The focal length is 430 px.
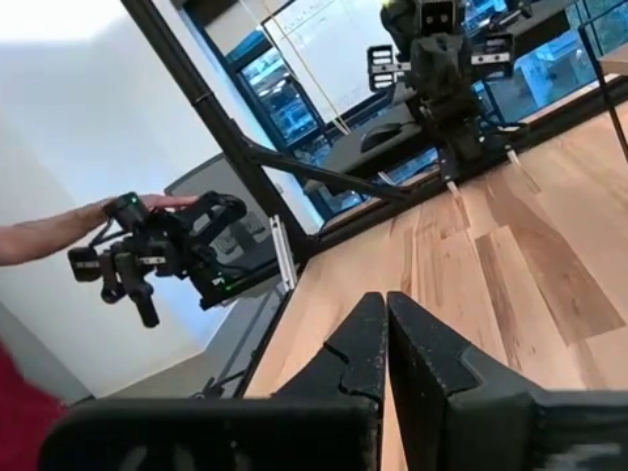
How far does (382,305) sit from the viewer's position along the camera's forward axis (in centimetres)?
9.4

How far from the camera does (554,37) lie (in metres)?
0.892

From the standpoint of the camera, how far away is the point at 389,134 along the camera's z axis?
1.074 metres

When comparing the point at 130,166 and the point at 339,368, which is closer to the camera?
the point at 339,368

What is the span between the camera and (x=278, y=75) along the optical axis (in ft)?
11.487

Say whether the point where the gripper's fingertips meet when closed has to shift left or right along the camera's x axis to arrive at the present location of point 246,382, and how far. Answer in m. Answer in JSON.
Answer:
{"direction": "left", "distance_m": 0.104}

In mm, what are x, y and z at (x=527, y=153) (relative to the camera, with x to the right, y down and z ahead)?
(344, -131, 657)

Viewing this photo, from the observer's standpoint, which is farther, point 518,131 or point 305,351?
point 518,131

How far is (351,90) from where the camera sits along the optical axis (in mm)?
3350

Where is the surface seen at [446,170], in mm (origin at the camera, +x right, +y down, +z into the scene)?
(235, -114, 732)

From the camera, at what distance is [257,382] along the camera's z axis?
0.532m

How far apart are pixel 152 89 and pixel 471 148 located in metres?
2.541

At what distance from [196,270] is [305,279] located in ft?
0.968

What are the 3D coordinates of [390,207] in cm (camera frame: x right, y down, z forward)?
(14.1, -5.1, 76.8)

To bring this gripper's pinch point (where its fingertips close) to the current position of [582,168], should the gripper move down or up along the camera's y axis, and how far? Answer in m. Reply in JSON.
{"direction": "up", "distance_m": 0.105}

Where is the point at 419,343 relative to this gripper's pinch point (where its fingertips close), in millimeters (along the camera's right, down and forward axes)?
(0, 0, -34)

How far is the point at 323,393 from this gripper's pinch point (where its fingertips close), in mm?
52

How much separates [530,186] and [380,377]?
1.894 ft

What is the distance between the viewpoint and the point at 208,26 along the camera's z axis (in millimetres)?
3514

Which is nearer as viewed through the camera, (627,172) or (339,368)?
(339,368)

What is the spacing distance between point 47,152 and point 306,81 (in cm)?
188.1

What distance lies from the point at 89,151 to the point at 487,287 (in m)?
2.967

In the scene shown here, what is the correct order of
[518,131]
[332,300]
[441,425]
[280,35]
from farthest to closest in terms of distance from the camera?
[280,35], [518,131], [332,300], [441,425]

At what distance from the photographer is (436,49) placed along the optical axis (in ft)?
1.619

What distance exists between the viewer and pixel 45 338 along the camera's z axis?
11.478 feet

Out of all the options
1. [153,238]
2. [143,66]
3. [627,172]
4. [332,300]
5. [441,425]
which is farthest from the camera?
[143,66]

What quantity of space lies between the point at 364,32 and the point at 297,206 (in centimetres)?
275.5
